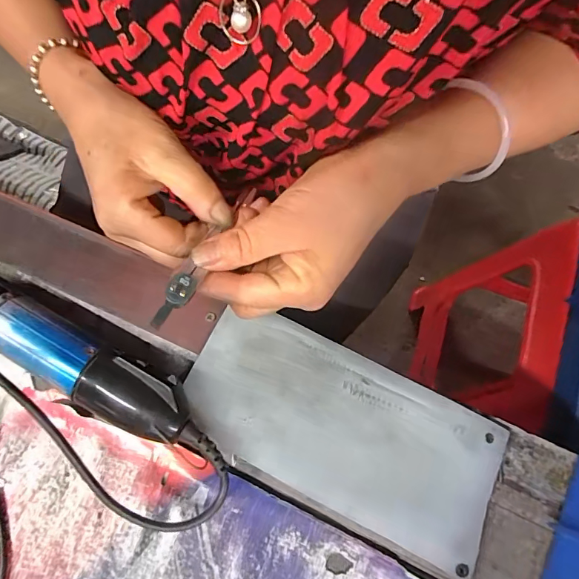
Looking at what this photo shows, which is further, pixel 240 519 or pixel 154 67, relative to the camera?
pixel 240 519

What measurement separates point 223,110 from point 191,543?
25.9cm

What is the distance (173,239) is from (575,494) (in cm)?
28.0

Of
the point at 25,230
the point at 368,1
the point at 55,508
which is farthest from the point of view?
the point at 25,230

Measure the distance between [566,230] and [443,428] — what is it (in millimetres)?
404

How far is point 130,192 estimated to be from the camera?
22.6cm

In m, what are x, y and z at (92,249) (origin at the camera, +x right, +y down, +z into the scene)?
(-0.150, -0.030, 0.303)

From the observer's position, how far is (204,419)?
0.858 feet

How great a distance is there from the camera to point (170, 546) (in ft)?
0.798

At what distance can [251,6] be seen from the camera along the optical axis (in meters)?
0.196

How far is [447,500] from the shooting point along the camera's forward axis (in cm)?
25.8

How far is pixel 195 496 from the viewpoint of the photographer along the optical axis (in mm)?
254

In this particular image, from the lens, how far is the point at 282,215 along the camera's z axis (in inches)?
8.90

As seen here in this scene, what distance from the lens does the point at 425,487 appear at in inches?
10.28

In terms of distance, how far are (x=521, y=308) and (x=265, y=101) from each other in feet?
3.154

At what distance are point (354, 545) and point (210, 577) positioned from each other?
0.089 meters

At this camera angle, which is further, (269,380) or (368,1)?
(269,380)

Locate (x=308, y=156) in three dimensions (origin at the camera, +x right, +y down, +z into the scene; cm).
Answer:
(1.0, -7.9, 25.5)

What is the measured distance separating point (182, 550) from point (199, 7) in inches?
11.71

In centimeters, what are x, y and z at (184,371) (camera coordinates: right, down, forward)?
(-7.4, 5.7, 28.1)

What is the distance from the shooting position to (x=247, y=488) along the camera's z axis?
0.840 ft

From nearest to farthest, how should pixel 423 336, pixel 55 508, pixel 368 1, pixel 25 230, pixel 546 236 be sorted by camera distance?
pixel 368 1
pixel 55 508
pixel 25 230
pixel 546 236
pixel 423 336

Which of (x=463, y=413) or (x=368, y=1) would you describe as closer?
(x=368, y=1)
